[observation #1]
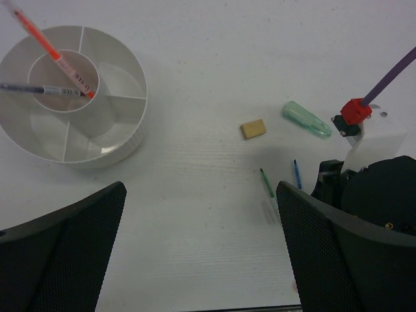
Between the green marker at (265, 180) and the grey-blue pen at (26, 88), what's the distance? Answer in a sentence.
The 3D distance between the green marker at (265, 180) and the grey-blue pen at (26, 88) comes to 30.0 cm.
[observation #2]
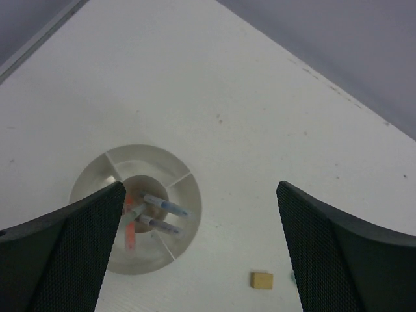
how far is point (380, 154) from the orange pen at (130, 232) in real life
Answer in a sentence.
The distance separating the orange pen at (130, 232) and point (380, 154) is roughly 55.1 cm.
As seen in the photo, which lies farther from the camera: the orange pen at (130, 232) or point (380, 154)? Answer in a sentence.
Seen from the camera, of the orange pen at (130, 232) and point (380, 154) the further one is point (380, 154).
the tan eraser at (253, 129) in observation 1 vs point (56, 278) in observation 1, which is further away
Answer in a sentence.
Ranking the tan eraser at (253, 129) in observation 1 and point (56, 278) in observation 1 by depth, the farther comes out as the tan eraser at (253, 129) in observation 1.
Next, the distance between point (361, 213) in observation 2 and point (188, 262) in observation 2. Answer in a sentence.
The straight-line distance between point (361, 213) in observation 2 and point (188, 262) in observation 2 is 35.5 cm.
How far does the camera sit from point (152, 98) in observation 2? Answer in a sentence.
The distance between the camera and point (152, 98) in observation 2 comes out to 42.8 cm.
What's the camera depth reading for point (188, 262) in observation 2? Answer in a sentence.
Looking through the camera, point (188, 262) in observation 2 is about 37.5 cm away.
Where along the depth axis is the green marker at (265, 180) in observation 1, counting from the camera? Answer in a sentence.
Seen from the camera, the green marker at (265, 180) in observation 1 lies at a depth of 37.2 cm.
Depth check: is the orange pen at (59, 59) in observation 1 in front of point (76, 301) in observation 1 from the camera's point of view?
no
